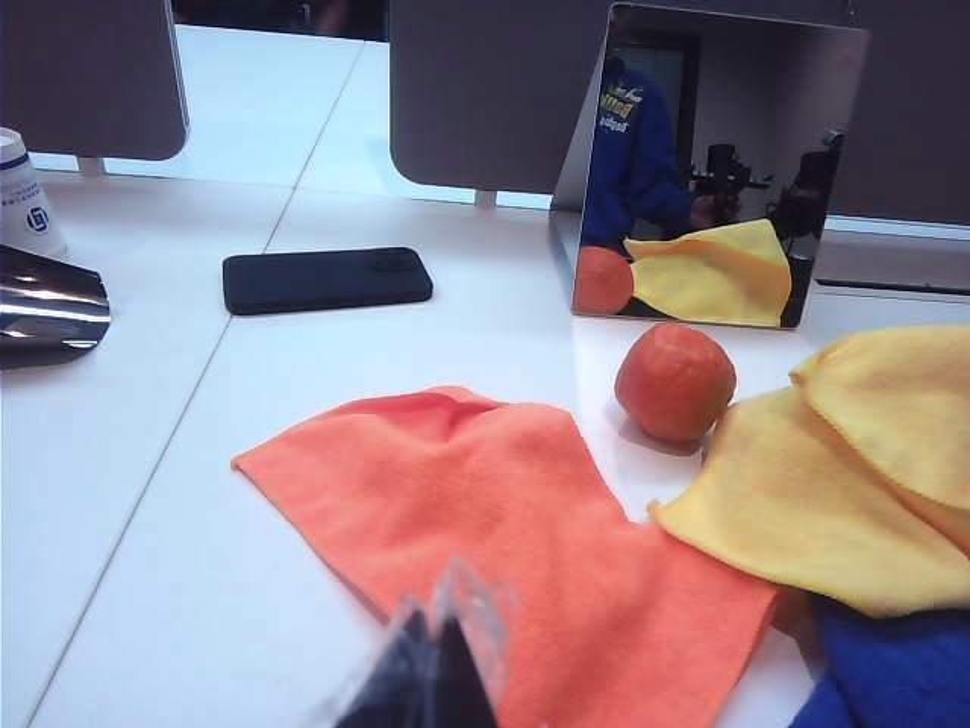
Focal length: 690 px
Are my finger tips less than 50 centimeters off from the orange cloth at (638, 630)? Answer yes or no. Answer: Yes
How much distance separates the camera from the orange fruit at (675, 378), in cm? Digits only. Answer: 40.8
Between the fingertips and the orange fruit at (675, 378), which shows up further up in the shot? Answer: The orange fruit at (675, 378)
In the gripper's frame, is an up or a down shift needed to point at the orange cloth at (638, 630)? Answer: down
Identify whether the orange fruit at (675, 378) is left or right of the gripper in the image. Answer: right
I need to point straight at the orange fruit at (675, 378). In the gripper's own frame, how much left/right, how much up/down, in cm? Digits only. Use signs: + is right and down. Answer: (11.1, 12.5)
